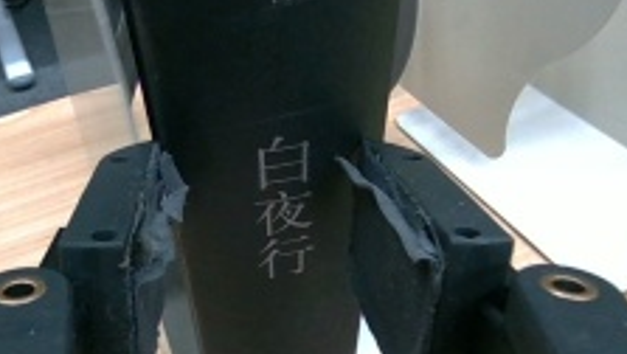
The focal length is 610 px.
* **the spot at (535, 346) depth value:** 7.0 centimetres.
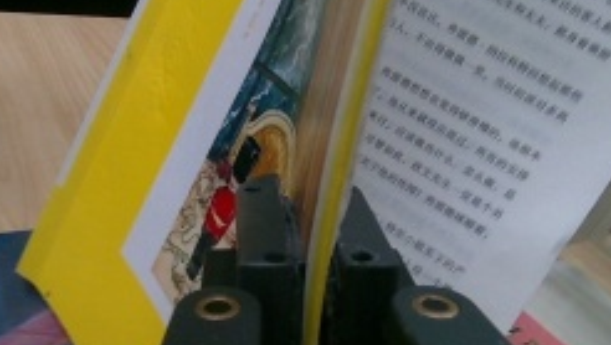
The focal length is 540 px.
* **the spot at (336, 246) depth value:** 8.1 centimetres.
